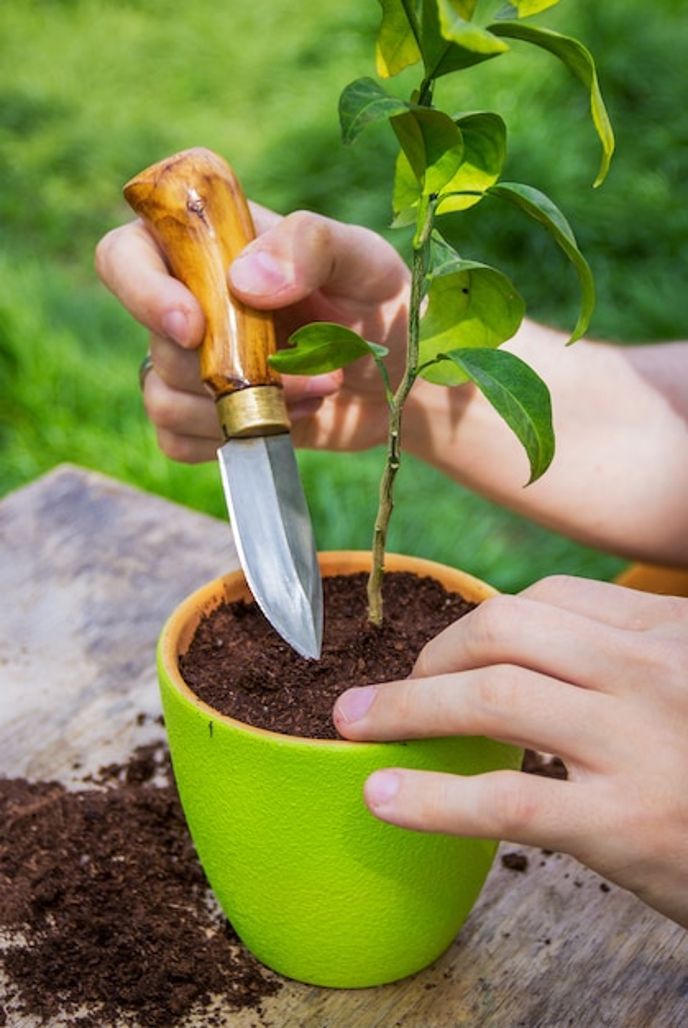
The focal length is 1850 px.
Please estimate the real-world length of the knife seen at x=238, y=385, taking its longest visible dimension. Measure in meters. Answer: 0.184 m
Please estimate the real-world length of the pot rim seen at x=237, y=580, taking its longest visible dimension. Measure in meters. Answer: 0.124 m
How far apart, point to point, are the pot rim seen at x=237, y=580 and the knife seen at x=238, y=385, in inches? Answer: 3.3 in
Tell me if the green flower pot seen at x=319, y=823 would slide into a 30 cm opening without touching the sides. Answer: yes
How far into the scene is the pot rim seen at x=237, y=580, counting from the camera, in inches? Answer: 27.3 in
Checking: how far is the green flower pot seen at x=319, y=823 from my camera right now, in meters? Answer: 0.606 m
